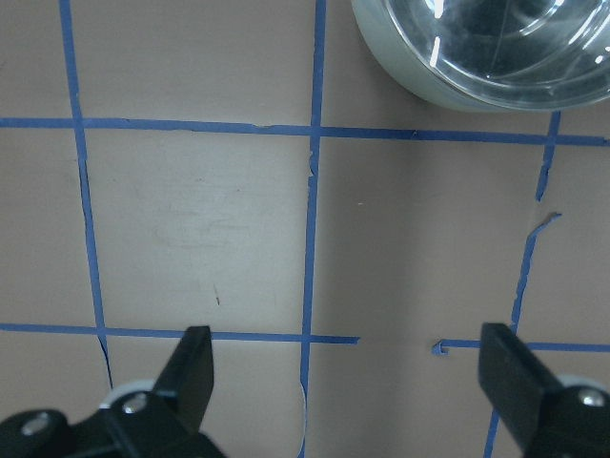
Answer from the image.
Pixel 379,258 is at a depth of 49 cm.
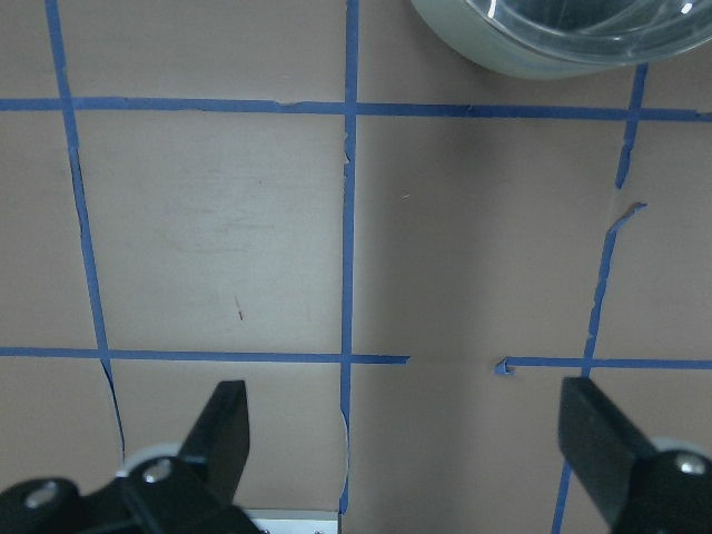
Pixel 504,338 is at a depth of 51 cm.
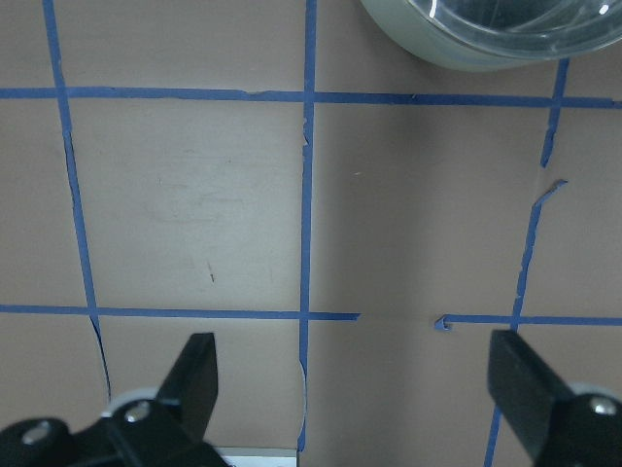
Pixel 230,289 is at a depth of 51 cm.
